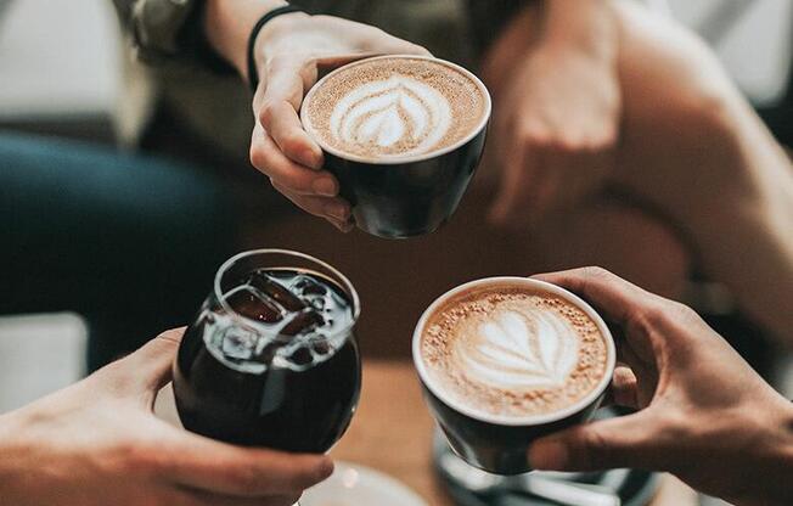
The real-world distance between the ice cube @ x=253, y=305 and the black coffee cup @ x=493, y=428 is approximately 13.0 centimetres.
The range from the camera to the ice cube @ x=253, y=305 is 72.1 centimetres.
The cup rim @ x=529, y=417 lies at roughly 69.0 centimetres from the camera.
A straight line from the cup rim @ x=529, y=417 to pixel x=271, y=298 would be 13.8 centimetres long.
